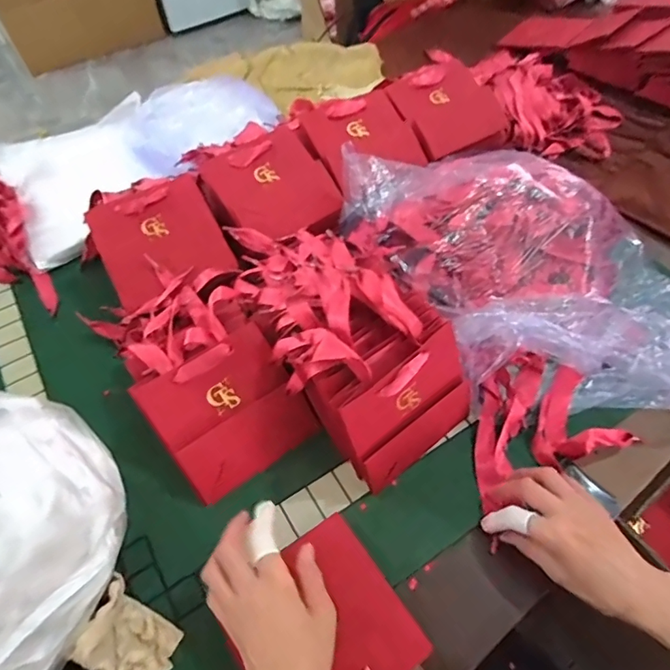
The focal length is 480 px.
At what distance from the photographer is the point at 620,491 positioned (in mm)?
536

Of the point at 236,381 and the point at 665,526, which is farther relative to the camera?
the point at 665,526

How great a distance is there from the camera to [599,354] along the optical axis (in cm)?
44.4

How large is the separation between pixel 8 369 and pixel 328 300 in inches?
16.00

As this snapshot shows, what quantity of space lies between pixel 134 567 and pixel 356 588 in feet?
0.69

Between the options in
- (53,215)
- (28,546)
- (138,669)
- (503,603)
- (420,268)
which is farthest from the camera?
(53,215)

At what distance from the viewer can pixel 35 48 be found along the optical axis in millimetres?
1851

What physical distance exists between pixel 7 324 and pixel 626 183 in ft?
2.95

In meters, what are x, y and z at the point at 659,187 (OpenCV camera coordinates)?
(0.488, -0.222, 0.723)

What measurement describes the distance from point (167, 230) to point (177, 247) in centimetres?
2.5

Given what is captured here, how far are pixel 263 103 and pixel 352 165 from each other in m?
0.30

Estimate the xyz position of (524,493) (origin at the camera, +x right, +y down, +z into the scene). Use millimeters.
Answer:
(173, 144, 438)

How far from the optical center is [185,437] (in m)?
0.47

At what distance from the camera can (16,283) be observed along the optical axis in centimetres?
65.3

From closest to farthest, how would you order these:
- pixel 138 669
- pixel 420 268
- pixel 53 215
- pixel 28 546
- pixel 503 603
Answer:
pixel 28 546 → pixel 138 669 → pixel 503 603 → pixel 420 268 → pixel 53 215

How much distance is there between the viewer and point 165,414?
47.3cm

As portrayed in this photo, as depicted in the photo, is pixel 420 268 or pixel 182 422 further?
pixel 420 268

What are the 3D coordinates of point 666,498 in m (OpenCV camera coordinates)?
(0.522, 0.258, 0.757)

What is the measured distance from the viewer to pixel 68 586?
33.8 centimetres

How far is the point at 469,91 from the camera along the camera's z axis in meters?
0.73

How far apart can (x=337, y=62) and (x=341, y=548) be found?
86.5cm

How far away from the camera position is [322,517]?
0.48 meters

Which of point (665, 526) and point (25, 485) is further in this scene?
point (665, 526)
